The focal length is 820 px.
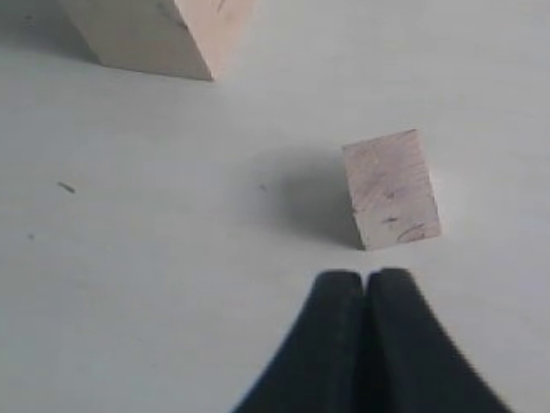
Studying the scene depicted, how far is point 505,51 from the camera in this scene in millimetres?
454

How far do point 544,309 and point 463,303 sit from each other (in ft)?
0.12

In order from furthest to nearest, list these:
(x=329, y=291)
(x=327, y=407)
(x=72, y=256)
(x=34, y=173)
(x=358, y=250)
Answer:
(x=34, y=173) → (x=72, y=256) → (x=358, y=250) → (x=329, y=291) → (x=327, y=407)

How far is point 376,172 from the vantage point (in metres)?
0.39

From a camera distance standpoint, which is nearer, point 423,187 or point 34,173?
point 423,187

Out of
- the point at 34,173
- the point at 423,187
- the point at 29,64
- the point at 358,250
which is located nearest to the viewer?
the point at 423,187

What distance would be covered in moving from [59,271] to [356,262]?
159 millimetres

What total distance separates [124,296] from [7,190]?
0.360ft

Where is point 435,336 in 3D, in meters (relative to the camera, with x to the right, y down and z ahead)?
(0.018, 0.015, 0.096)

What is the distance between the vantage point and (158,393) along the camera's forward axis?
16.13 inches

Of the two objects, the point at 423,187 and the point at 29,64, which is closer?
the point at 423,187

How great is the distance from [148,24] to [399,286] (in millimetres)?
384

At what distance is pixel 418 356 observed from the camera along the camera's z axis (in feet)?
0.30

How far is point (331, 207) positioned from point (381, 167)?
53mm

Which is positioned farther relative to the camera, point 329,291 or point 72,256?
point 72,256

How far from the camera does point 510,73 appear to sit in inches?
17.57

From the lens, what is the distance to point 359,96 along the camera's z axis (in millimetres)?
465

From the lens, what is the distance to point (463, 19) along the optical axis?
0.47 m

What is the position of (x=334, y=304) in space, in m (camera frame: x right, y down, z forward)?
(0.008, 0.012, 0.105)

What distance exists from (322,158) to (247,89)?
72 millimetres

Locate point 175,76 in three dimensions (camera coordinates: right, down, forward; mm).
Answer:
(-61, -79, 507)

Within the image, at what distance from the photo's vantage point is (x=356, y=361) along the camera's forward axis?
0.316 ft

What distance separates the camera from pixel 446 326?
1.269 feet
